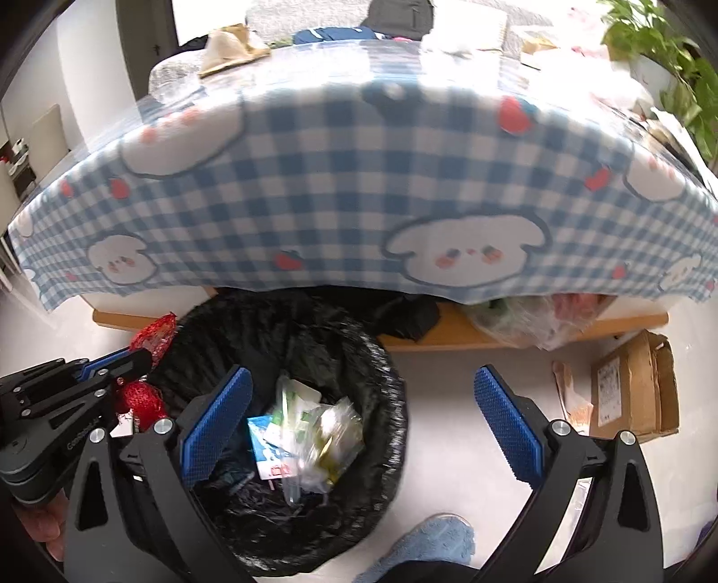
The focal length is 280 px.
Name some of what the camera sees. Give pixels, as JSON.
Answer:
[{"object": "clear plastic wrapper", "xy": [323, 431]}]

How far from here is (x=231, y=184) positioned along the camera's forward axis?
0.15 meters

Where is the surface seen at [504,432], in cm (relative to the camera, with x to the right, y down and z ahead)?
(4.9, 5.0, 8.0)

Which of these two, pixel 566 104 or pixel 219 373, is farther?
pixel 219 373

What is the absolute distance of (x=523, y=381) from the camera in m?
0.46

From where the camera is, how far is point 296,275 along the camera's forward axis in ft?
0.74

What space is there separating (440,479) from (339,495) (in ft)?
0.77

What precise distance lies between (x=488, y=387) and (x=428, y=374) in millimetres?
404

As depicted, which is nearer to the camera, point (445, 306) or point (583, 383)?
point (445, 306)

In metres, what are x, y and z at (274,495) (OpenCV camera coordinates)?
(-0.134, 0.298, 0.309)

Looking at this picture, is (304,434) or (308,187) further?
(304,434)

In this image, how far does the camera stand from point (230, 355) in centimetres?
32.0

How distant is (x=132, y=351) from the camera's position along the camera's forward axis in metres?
0.13

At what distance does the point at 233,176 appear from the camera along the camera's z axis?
5.66 inches

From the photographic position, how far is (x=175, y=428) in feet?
0.20

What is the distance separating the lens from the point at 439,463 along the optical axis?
39.0cm

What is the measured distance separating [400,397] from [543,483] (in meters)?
0.18

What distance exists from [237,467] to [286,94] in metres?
0.44
